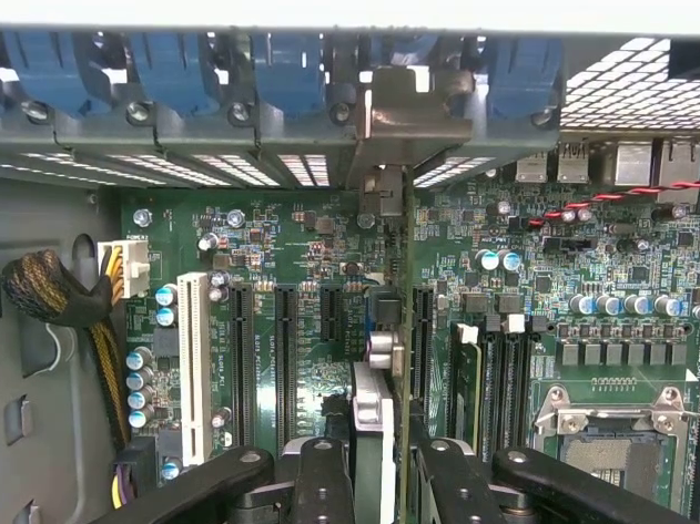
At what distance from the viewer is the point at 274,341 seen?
7.91 inches

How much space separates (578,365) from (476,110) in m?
0.164

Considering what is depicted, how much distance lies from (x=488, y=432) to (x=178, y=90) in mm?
197

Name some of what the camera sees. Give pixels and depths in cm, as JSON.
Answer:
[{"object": "gpu", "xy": [376, 440], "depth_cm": 11.8}]

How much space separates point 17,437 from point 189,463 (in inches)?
2.77

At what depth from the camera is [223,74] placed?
84mm

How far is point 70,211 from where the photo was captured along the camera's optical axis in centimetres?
16.9

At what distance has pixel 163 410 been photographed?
201 millimetres

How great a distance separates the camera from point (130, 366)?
0.193 m

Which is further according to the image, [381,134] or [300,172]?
[300,172]

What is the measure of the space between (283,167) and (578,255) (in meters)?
0.148

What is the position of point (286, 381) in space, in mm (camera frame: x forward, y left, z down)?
(202, 29, 56)

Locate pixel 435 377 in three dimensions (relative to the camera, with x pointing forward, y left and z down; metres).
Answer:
(0.204, -0.040, 0.054)

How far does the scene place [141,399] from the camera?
19.5 centimetres

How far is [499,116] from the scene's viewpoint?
0.087m

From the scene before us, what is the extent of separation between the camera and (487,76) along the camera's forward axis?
80 mm

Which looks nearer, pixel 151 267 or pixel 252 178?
pixel 252 178

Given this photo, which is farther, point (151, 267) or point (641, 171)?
point (151, 267)
